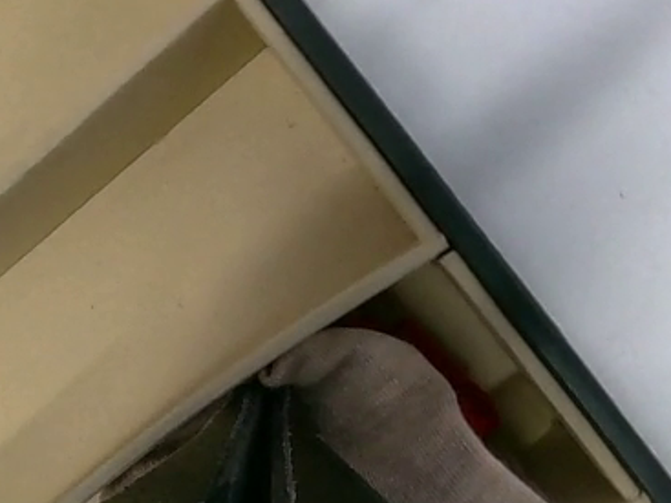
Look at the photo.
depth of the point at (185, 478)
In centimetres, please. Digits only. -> 8.9
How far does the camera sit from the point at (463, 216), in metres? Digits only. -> 0.127
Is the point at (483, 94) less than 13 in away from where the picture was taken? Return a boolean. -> true
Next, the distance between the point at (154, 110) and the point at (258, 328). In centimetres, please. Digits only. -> 5.6
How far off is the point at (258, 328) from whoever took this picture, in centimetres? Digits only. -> 17.1
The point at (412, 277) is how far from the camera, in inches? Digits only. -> 6.5
